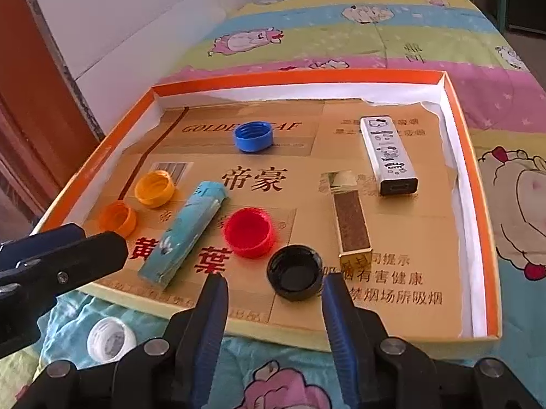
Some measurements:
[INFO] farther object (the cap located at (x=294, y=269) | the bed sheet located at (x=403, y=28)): bed sheet
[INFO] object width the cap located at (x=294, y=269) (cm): 3.0
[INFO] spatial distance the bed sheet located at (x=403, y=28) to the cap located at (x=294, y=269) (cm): 40.6
